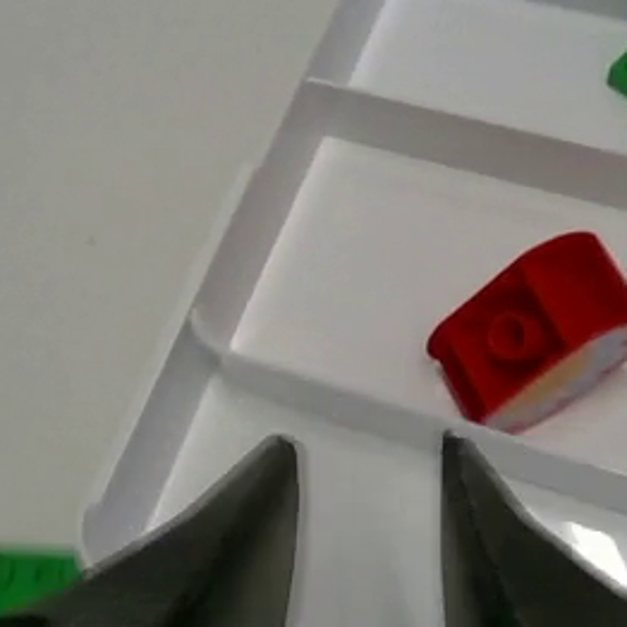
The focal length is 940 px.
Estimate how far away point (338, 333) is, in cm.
31.5
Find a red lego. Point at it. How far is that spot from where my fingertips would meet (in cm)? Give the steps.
Where the fingertips would meet: pixel (370, 458), depth ≈ 14.9 cm
Red lego: pixel (556, 321), depth ≈ 25.5 cm
Forward = object depth - fingertip depth = 25.5 - 14.9 = 10.6 cm
Right of the fingertips ≈ 4.6 cm
Down from the fingertips ≈ -2.5 cm
Distance = √(forward² + right² + down²) = √(10.6² + 4.6² + (-2.5)²) = 11.8 cm
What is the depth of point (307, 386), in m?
0.280
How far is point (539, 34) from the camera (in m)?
0.354
